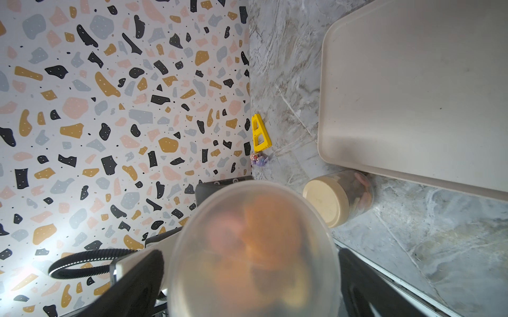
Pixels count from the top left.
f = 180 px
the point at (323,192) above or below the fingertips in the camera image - above
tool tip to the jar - 238 mm
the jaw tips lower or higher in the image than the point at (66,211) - lower
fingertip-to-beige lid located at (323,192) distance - 240 mm
